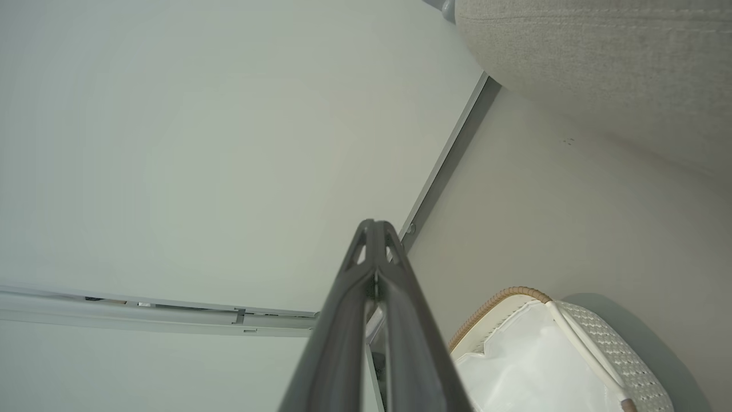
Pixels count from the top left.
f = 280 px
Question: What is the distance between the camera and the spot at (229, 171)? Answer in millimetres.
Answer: The camera is 669mm from the spot at (229, 171).

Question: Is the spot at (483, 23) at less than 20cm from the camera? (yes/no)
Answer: no

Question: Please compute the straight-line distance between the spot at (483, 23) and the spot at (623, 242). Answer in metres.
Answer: approx 0.370m

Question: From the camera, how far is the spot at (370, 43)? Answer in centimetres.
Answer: Roughly 58.3cm.

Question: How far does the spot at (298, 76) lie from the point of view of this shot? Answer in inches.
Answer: 23.2in.

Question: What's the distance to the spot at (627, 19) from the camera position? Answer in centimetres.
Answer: 15.5cm, roughly.

